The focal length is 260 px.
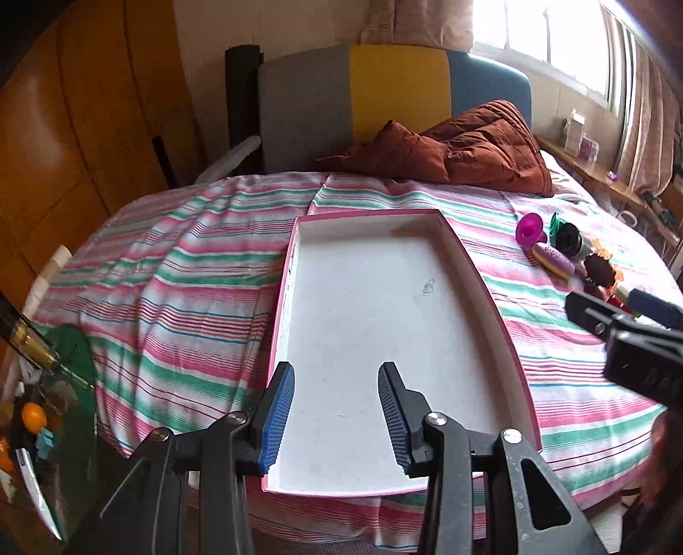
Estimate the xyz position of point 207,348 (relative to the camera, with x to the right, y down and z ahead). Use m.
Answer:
(-0.128, 0.050, 0.237)

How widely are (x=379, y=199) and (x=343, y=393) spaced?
31.5 centimetres

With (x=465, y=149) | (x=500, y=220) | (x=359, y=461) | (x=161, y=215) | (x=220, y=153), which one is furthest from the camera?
(x=220, y=153)

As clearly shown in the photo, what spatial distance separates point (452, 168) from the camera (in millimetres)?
410

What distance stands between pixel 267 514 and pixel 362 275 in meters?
0.241

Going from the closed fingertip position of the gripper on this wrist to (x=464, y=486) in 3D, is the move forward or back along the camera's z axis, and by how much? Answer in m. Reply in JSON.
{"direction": "back", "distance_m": 0.085}

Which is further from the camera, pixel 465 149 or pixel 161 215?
pixel 161 215

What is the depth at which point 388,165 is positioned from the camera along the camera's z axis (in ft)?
1.389

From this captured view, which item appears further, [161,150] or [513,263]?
[161,150]

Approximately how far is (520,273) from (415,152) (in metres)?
0.273

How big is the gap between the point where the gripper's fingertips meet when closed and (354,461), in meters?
0.084

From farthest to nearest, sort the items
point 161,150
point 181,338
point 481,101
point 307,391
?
point 161,150 → point 481,101 → point 181,338 → point 307,391

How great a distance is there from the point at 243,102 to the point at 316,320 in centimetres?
111.5

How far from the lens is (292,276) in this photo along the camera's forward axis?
0.892ft

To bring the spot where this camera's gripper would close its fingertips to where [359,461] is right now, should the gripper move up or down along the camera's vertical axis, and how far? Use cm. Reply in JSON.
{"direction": "down", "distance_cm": 7.8}

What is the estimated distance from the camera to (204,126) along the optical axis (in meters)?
1.090

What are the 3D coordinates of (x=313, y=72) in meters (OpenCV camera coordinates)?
(-0.083, -0.840, 0.707)

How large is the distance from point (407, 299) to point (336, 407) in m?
0.124

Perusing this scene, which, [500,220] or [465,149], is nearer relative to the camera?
[500,220]

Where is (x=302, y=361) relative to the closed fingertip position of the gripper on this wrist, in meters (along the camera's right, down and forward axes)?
(-0.028, 0.018, 0.085)

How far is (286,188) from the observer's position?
1.475 ft

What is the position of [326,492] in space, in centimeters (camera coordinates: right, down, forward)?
(-0.6, 13.1, 14.2)

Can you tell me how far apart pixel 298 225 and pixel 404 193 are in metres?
0.203

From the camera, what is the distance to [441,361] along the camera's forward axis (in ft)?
0.662

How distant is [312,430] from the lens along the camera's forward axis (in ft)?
0.574

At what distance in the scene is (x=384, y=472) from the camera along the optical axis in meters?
0.149

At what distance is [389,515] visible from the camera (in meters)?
0.134
